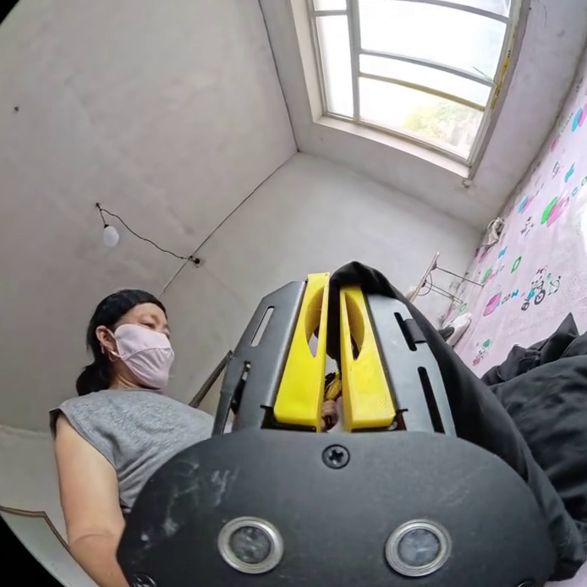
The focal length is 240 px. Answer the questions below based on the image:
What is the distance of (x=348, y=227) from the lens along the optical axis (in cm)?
406.5

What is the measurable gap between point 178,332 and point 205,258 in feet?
5.008

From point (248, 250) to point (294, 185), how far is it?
166.0 centimetres

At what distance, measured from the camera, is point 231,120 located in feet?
10.652

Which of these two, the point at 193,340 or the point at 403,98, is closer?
the point at 403,98

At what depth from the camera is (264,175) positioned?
15.381 feet

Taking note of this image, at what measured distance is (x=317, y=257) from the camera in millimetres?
4050

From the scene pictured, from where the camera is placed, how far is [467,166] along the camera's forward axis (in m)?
2.827

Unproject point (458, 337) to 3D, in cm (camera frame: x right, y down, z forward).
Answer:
(159.6, 47.1, 194.7)

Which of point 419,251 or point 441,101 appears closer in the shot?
point 441,101

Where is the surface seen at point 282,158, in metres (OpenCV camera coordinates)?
(-0.336, -2.898, 4.689)

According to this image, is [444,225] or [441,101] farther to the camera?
[444,225]

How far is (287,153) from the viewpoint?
185.05 inches

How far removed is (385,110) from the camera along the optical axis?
10.193 feet

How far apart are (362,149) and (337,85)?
4.288 ft

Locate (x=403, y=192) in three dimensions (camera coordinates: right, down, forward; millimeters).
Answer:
(2085, -1964, 4013)

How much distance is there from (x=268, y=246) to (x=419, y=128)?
3412mm

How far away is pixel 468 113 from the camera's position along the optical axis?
2185 mm

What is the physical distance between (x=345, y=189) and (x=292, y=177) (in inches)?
47.21

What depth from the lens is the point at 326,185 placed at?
444.3 centimetres

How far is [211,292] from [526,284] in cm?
449.6
